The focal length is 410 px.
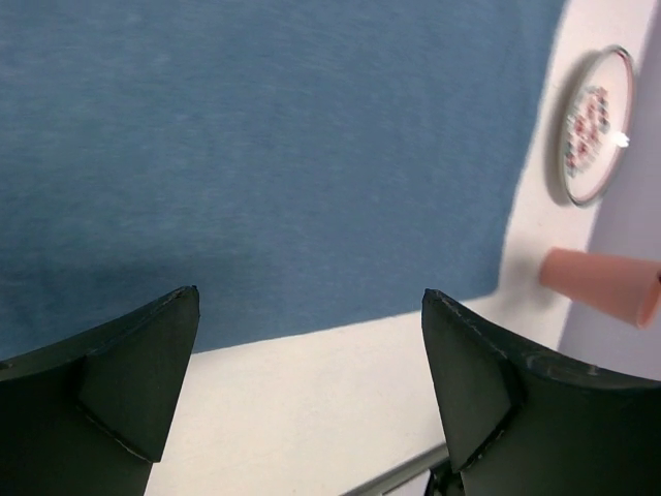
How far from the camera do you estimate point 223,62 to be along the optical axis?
234 mm

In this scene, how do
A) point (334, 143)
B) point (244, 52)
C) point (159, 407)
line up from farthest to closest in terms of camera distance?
point (334, 143), point (244, 52), point (159, 407)

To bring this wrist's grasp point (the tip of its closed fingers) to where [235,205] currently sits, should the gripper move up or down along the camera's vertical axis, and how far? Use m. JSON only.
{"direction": "up", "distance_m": 0.047}

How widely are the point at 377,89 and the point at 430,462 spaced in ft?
1.53

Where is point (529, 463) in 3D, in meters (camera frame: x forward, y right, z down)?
(0.072, 0.037, 0.038)

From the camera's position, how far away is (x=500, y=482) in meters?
0.09

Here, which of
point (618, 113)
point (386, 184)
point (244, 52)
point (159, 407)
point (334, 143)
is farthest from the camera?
point (618, 113)

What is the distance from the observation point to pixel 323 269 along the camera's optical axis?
1.069 feet

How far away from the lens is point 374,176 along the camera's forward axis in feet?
1.09

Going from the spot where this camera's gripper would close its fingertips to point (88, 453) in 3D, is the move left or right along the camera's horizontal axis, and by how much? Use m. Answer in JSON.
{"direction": "left", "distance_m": 0.043}

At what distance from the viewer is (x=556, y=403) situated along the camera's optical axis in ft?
0.20

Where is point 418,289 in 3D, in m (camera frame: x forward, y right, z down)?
(0.411, 0.097, 0.038)

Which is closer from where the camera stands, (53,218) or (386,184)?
(53,218)

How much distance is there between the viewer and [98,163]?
211 millimetres

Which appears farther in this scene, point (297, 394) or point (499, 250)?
point (499, 250)

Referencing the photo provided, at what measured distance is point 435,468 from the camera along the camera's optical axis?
0.54 metres

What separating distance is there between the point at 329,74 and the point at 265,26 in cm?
5.5

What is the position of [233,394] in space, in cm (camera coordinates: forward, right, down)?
(30.9, -6.8, 10.8)

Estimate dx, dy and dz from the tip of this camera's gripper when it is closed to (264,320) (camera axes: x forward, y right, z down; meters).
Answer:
(0.155, -0.038, 0.035)

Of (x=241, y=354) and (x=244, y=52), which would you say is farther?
(x=241, y=354)

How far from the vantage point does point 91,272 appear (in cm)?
22.3

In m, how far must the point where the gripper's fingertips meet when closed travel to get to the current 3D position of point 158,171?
0.13

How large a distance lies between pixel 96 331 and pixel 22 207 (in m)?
0.14

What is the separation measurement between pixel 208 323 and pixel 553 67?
46.6 cm

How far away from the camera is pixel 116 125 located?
210 millimetres

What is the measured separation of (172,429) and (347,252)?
0.18 meters

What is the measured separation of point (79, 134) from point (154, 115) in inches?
1.53
